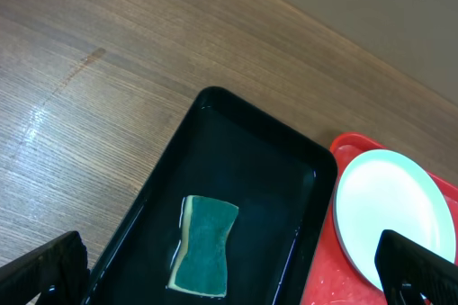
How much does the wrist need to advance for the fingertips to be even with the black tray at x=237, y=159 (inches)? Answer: 9.3 inches
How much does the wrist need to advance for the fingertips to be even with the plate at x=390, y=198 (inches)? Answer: 10.0 inches
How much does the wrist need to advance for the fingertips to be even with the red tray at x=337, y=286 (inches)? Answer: 6.2 inches
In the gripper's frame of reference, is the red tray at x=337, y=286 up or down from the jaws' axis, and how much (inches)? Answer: 8.8 inches down
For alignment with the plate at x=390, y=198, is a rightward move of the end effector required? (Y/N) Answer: Y
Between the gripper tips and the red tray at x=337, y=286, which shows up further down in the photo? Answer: The red tray at x=337, y=286
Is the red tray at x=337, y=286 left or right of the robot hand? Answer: Right
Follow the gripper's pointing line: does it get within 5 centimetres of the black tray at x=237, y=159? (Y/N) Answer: N
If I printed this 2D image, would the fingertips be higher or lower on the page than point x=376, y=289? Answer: Higher
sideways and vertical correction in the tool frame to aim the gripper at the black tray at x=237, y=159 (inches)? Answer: 0.3 inches right, then 3.9 inches down
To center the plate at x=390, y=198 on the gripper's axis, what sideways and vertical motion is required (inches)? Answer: 8.6 inches right, then 6.7 inches down
